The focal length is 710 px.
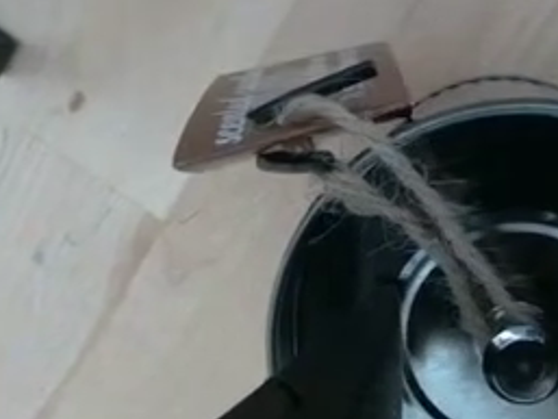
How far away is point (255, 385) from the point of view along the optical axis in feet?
0.681

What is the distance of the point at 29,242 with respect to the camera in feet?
0.703

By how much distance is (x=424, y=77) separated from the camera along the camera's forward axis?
0.551 ft

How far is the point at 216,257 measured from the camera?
0.199 metres

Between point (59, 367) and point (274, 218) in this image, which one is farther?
point (59, 367)

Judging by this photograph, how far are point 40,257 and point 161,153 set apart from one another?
0.164 feet

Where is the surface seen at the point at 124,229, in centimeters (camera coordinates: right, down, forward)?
(-4.1, 0.5, 20.4)

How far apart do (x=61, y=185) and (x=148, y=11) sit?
0.055 metres

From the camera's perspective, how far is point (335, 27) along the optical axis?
0.171 m

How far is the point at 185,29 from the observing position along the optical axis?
182 millimetres

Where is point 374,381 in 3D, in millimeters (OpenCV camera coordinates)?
(11, 19, 78)

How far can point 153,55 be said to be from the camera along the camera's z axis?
0.187 meters

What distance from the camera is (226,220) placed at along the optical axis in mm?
195

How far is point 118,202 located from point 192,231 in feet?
0.071

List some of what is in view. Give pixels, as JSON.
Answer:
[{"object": "paper tag", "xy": [224, 118]}, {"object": "central stud", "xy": [517, 363]}]

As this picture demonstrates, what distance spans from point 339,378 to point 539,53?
0.374 feet
